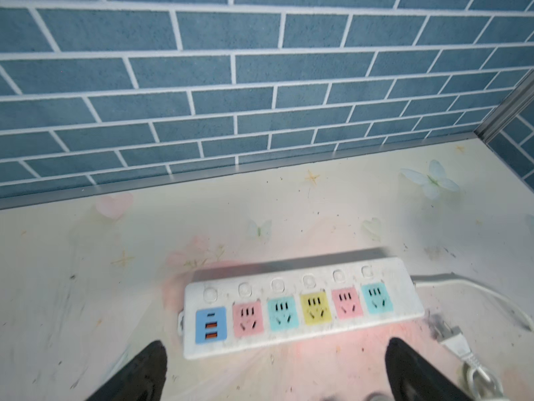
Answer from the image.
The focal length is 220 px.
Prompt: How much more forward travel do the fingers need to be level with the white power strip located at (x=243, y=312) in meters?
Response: 0.127 m

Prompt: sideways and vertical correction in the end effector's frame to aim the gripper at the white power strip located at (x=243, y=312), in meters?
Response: 0.037 m to the left, 0.129 m down

